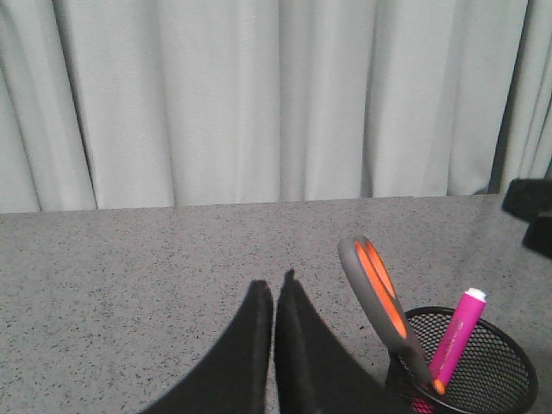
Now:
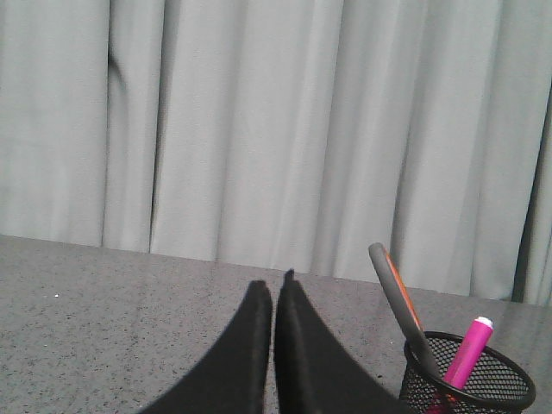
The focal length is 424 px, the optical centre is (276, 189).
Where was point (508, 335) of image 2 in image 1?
[488, 241]
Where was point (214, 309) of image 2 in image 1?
[177, 275]
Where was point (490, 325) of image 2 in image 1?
[482, 299]
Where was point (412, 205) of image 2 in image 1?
[384, 111]
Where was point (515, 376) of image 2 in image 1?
[512, 354]
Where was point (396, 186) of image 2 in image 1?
[365, 92]
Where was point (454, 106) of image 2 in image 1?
out of view
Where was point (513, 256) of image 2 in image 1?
[492, 147]
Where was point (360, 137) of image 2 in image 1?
[320, 40]
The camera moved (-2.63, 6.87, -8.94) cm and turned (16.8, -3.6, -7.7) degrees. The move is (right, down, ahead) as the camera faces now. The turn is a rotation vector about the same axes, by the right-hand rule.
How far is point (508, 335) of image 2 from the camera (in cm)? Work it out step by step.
Same point in image 1: (488, 241)
Lens distortion: small
Without the rotation = (488, 241) rotated by (-16.8, 3.6, 7.7) degrees = (526, 415)
Disparity in y = 415 - 335 = 80 px
Pixels from centre = 415 - 189 = 226 px
Depth = (focal length * move down - pixels from centre * move ahead) / disparity = (424 * 6.87 - 226 * (-8.94)) / 80 = (2912.88 - (-2020.44)) / 80 = 4933.32 / 80 = 61.7 cm
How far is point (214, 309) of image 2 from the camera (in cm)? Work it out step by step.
Same point in image 1: (177, 275)
Lens distortion: small
Without the rotation = (177, 275) rotated by (-16.8, 3.6, 7.7) degrees = (175, 400)
Disparity in y = 400 - 309 = 91 px
Pixels from centre = 400 - 189 = 211 px
Depth = (focal length * move down - pixels from centre * move ahead) / disparity = (424 * 6.87 - 211 * (-8.94)) / 91 = (2912.88 - (-1886.34)) / 91 = 4799.22 / 91 = 52.7 cm
